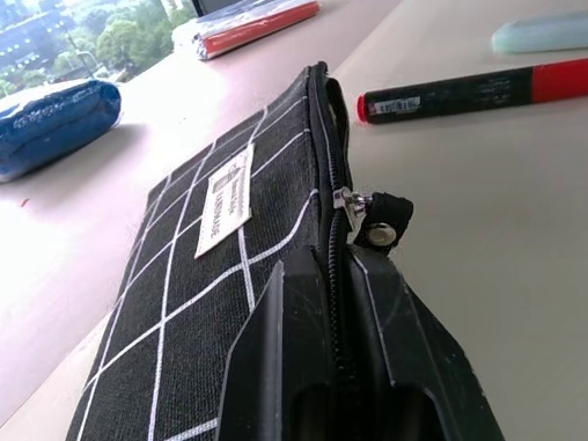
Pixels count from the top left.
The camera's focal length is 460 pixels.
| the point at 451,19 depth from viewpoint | 15 in |
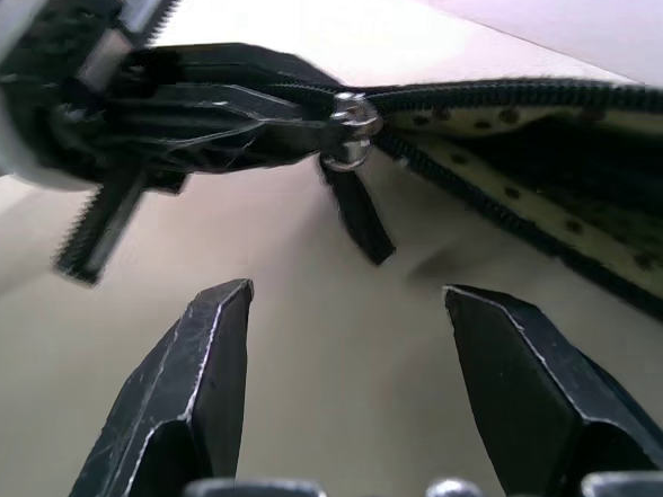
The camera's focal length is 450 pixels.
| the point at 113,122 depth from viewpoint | 5 in |
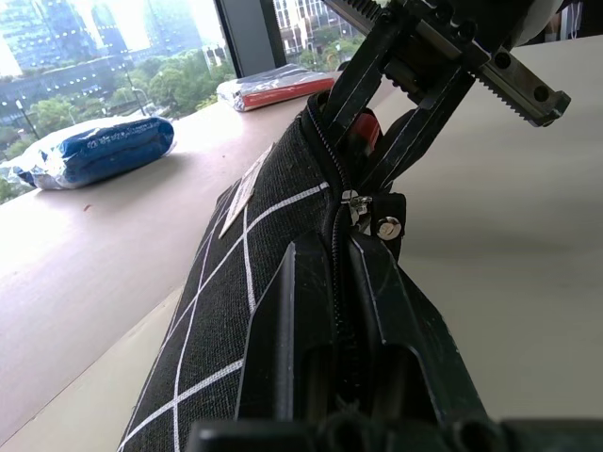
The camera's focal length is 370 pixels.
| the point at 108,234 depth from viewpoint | 12 in |
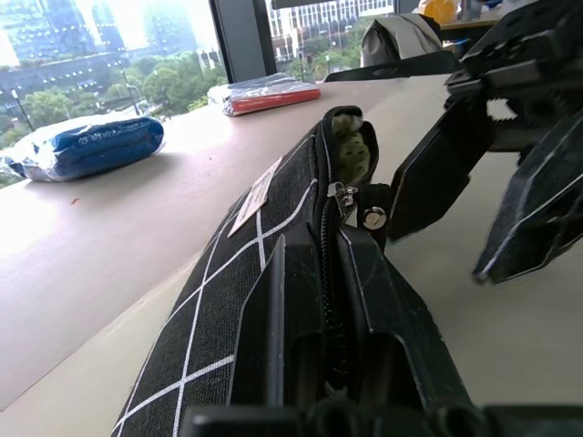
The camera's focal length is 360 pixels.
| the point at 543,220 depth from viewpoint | 4 in |
